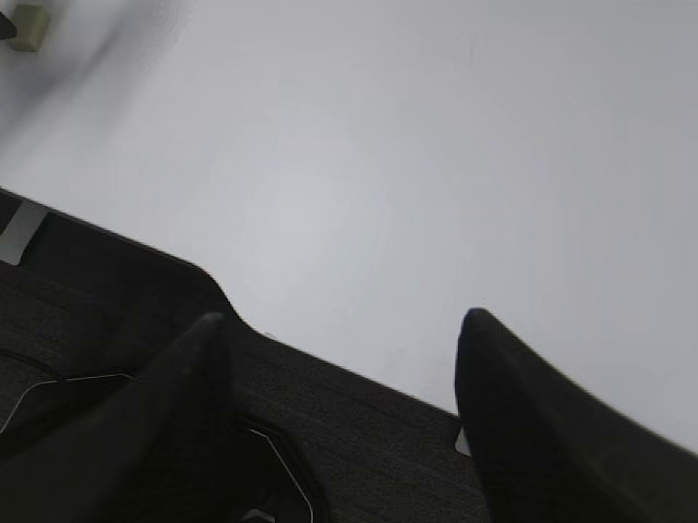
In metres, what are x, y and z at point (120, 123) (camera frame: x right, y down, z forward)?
(-0.156, -0.080, 0.364)

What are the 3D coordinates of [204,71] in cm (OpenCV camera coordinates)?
(-10.3, -11.9, 37.6)

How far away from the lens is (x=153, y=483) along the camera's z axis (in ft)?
0.251

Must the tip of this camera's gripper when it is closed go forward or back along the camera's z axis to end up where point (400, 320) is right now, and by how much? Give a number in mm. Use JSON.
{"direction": "forward", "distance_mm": 193}

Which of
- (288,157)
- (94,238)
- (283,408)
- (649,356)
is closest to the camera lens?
(649,356)

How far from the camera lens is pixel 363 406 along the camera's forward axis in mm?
976

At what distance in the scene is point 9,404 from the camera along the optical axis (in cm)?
95.7

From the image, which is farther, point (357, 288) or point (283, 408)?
point (283, 408)

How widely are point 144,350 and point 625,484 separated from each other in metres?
1.050

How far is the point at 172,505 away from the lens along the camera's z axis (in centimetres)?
8.4

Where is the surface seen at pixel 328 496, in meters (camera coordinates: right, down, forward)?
(-0.039, 0.440, 0.929)

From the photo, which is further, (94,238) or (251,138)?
(94,238)

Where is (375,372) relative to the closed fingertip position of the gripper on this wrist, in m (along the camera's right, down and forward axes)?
(0.015, 0.049, 0.184)

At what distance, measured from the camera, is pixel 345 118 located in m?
0.361

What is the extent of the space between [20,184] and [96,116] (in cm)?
6.6

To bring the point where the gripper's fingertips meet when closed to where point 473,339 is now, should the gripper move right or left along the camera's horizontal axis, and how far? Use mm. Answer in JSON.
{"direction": "right", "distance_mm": 25}

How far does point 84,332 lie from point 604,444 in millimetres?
1101

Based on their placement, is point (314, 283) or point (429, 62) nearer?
point (314, 283)

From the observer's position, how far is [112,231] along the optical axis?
0.338 meters

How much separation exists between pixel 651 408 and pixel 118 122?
1.216 feet

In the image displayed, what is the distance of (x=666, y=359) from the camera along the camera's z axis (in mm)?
303

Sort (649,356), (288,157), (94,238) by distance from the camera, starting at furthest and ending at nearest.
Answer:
1. (94,238)
2. (288,157)
3. (649,356)

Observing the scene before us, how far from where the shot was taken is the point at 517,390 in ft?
0.282

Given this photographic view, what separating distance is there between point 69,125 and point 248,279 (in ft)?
0.549

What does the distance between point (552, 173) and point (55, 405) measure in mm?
730

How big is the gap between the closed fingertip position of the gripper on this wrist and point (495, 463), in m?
0.039

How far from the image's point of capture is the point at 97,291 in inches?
41.22
